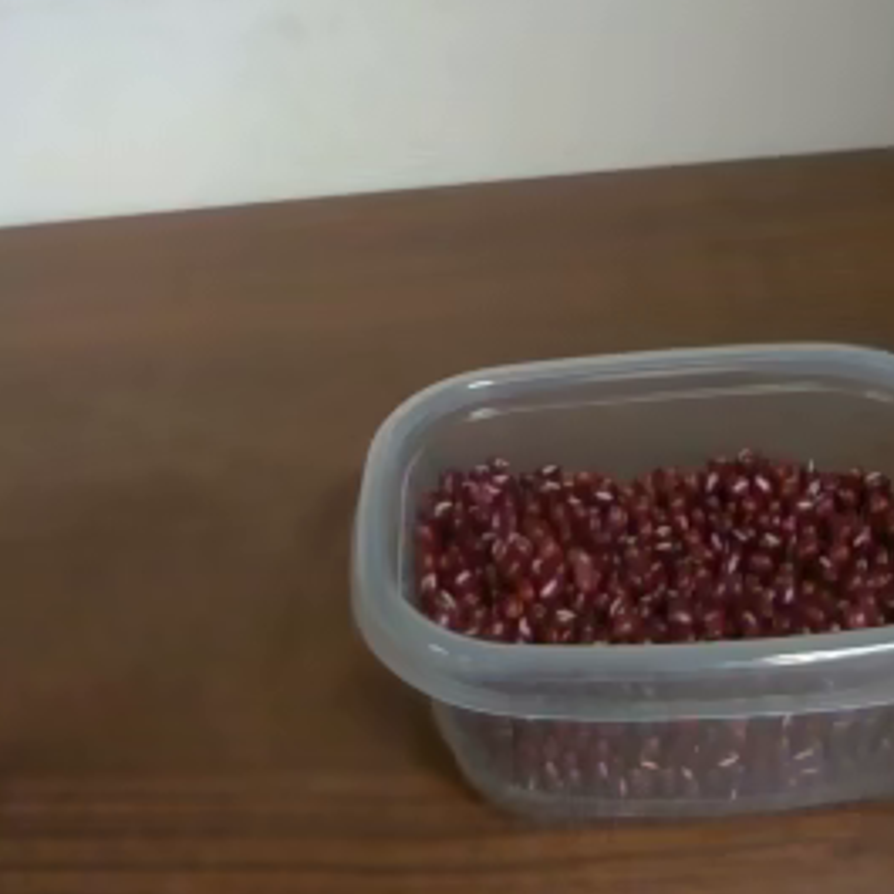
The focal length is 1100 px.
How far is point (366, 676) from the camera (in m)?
0.32
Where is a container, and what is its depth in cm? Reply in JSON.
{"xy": [706, 727], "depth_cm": 23.4}
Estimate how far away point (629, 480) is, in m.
0.32
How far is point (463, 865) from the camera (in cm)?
26.6
